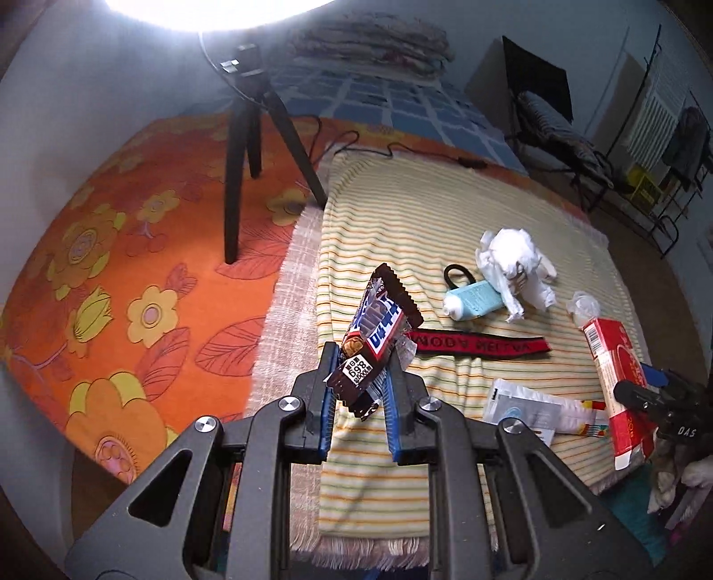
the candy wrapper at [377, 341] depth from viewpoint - 4.1 inches
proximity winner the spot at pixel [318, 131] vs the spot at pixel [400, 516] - the spot at pixel [400, 516]
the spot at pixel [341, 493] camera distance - 5.9 inches
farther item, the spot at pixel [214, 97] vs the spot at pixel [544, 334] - the spot at pixel [214, 97]
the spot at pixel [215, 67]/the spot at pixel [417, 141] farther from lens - the spot at pixel [417, 141]
